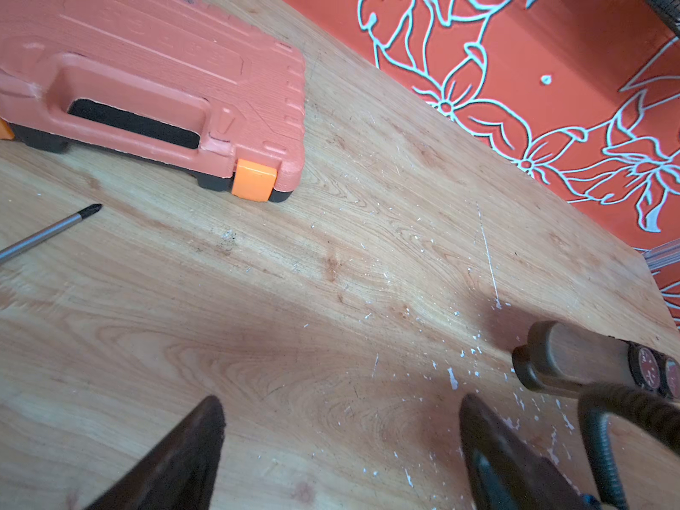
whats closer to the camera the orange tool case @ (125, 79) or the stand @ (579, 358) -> The orange tool case
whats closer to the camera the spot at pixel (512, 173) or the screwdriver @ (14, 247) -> The screwdriver @ (14, 247)
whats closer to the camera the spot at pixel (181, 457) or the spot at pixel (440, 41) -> The spot at pixel (181, 457)
